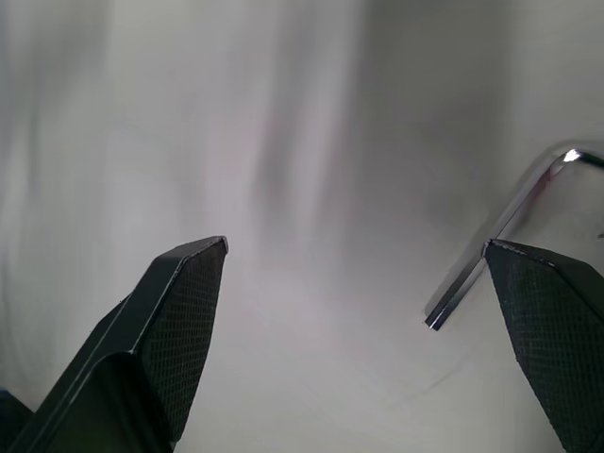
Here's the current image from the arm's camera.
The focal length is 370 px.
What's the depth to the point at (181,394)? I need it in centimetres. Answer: Approximately 6.9 cm
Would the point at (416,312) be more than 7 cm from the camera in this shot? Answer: Yep
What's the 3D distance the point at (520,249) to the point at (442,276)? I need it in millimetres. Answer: Approximately 37 mm
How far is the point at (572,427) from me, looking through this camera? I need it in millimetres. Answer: Approximately 66 mm
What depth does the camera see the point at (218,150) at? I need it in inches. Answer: Approximately 6.4 in
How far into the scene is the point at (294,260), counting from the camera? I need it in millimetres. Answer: Approximately 147 mm
